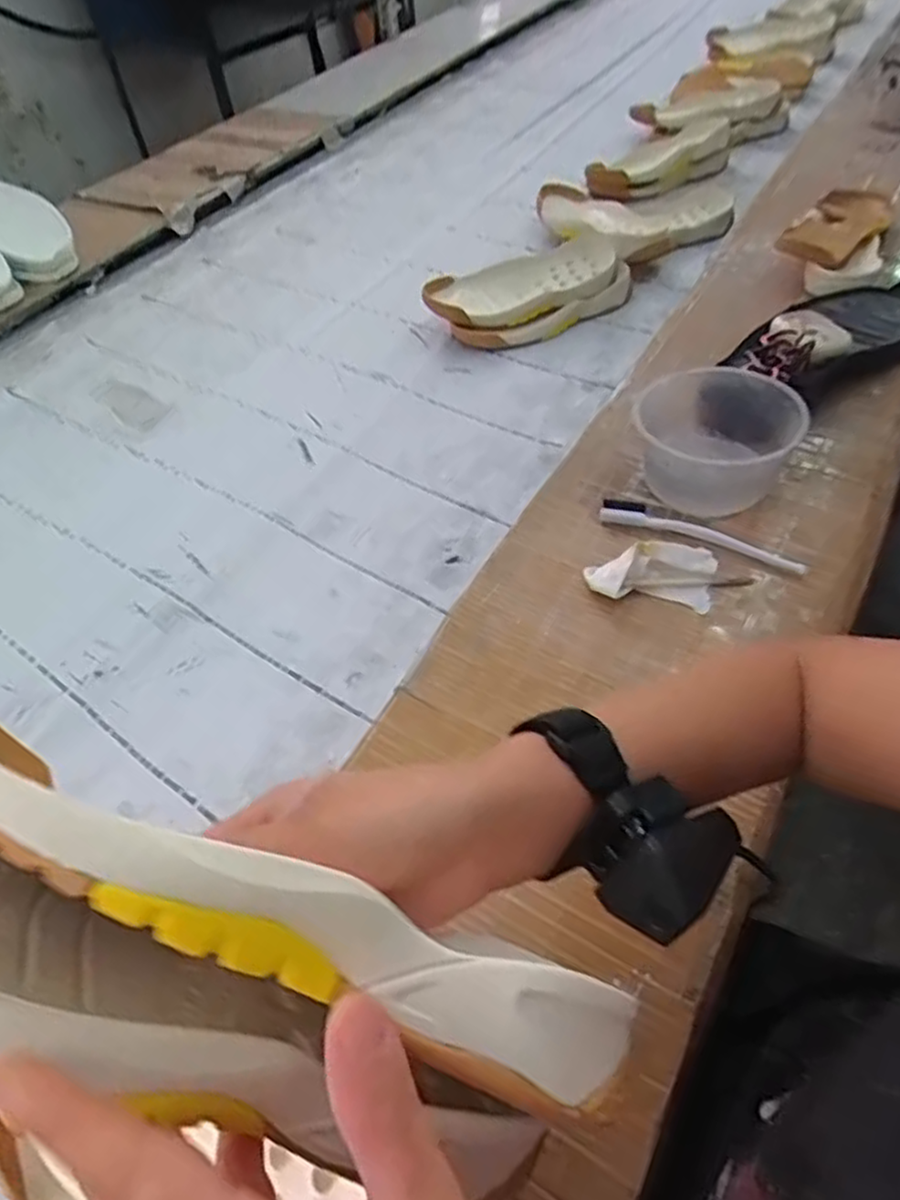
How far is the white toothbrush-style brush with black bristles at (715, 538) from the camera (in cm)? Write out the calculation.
Opposite edges: (600, 508), (806, 567)
Real size ≈ 18.4 cm
Size in pixels = √((806 − 600)² + (567 − 508)²) = 214 px
Focal length ≈ 720 px
Distance from the camera = focal length × real size / size in pixels = 720 × 18.4 / 214 = 61.9 cm
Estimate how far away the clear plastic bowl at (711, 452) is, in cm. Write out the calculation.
Opposite edges: (632, 420), (810, 420)
Real size ≈ 15.7 cm
Size in pixels = 810 − 632 = 178 px
Distance from the camera = focal length × real size / size in pixels = 720 × 15.7 / 178 = 63.5 cm
